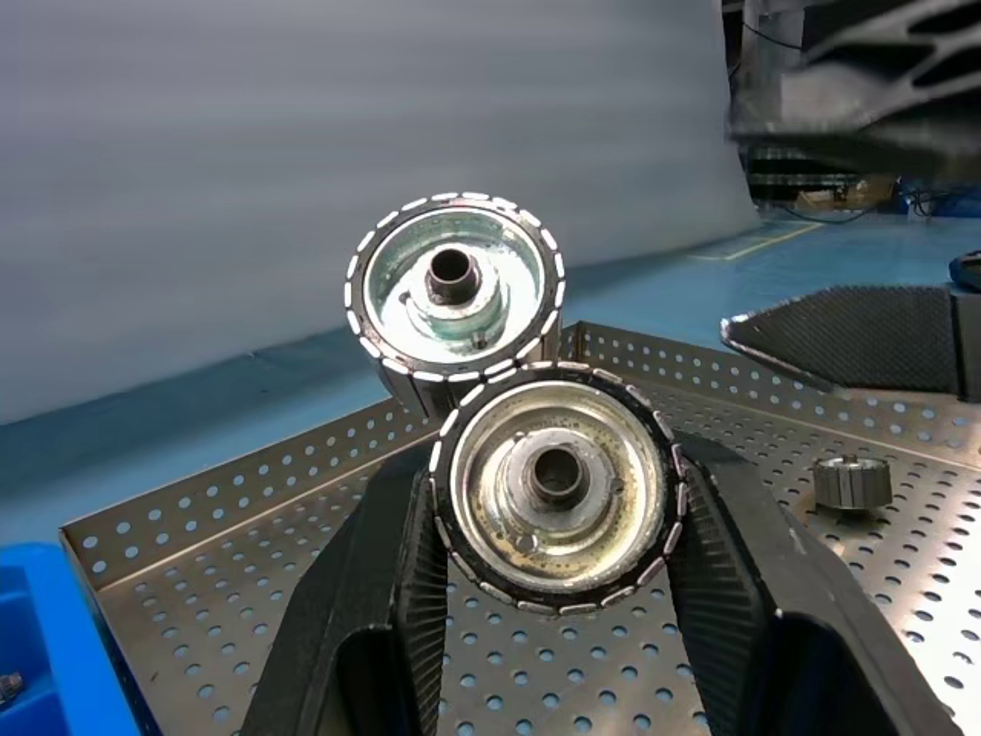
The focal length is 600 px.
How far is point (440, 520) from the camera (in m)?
0.08
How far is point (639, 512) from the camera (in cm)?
8.0
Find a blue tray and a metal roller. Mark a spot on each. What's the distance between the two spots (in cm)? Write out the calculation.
Blue tray: at (49, 635), depth ≈ 18.9 cm
Metal roller: at (454, 290), depth ≈ 9.1 cm
Gap across the image ≈ 16.5 cm
Depth gap = 18.9 - 9.1 = 9.8 cm
Straight-line distance = √(gap across the image² + depth gap²) = √(16.5² + 9.8²) = 19.2 cm
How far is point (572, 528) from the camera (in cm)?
8.0
